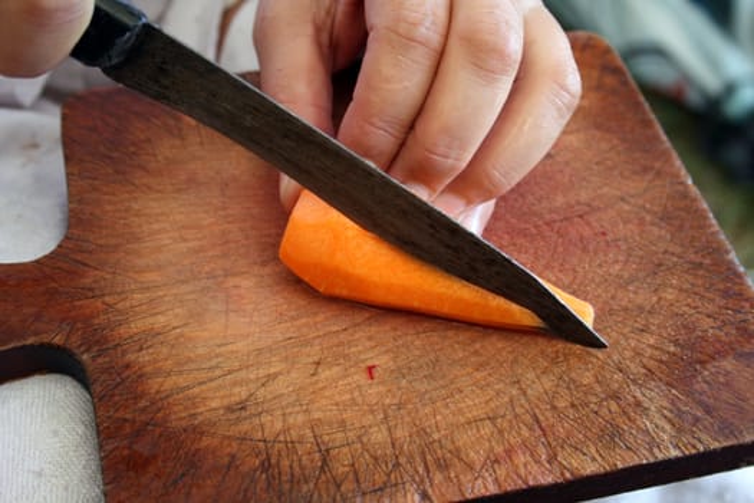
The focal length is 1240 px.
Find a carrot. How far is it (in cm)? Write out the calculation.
Pixel: (389, 272)
Endpoints: (283, 234), (590, 324)
Apparent span = √((590 − 283)² + (324 − 234)²) = 320 px
True span ≈ 9.0 cm
Distance from the camera = focal length × true span ÷ apparent span = 1240 × 9.0 ÷ 320 = 34.9 cm
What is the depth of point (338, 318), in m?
0.352
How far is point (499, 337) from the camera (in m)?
0.350
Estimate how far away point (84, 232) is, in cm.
37.1
